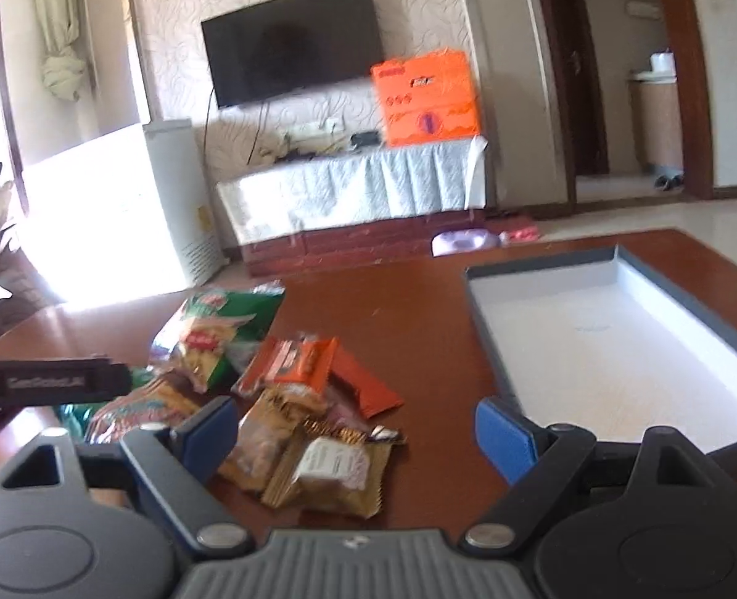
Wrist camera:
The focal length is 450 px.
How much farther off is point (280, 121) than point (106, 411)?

6.7 ft

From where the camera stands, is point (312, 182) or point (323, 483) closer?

Point (323, 483)

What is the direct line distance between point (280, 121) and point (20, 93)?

5.1 ft

